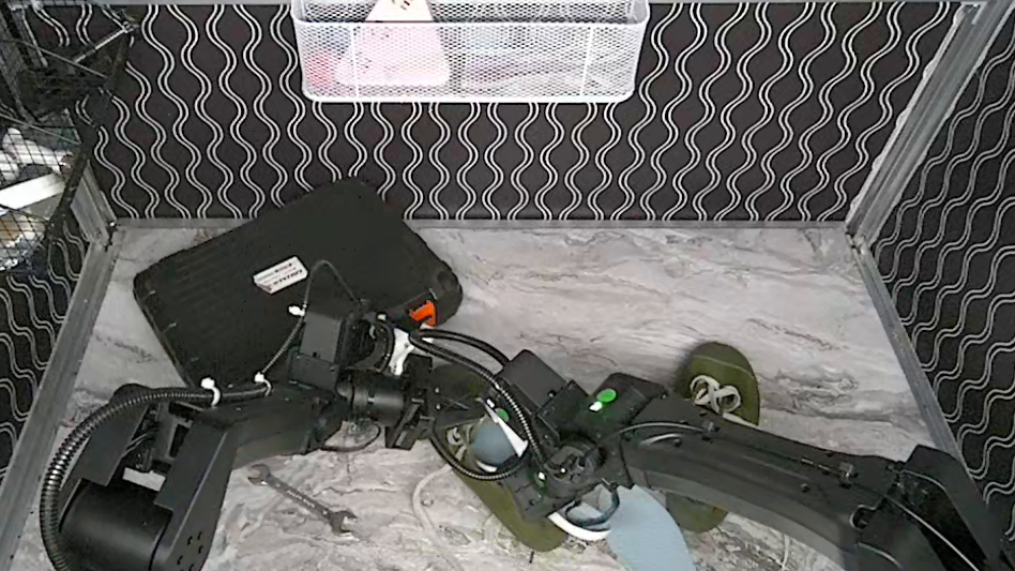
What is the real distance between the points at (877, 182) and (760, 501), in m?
0.85
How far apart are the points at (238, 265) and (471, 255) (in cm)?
34.0
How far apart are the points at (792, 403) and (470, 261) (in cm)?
48.1
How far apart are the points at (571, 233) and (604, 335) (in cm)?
20.1
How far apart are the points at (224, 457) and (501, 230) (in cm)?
76.4
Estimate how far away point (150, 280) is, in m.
1.06
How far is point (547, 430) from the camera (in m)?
0.67
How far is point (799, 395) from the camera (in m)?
1.04
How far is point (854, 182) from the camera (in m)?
1.21
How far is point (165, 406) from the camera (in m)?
0.57
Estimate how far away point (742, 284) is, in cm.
116.2
